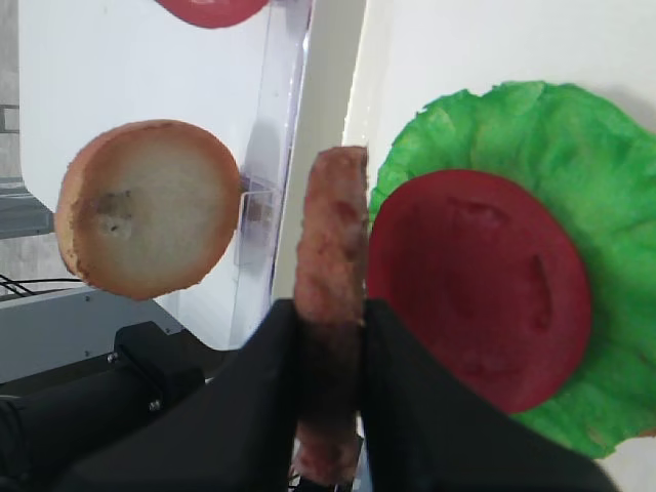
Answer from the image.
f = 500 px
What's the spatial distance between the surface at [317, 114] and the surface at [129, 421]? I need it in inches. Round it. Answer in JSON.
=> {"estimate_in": 10}
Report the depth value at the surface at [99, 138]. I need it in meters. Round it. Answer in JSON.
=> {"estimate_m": 0.23}
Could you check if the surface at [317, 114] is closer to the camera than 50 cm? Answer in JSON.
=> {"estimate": true}
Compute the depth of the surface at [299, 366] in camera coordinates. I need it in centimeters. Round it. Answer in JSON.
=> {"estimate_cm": 11}
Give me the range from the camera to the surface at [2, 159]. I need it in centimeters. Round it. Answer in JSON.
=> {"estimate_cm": 268}
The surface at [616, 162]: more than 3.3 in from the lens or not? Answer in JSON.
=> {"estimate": true}
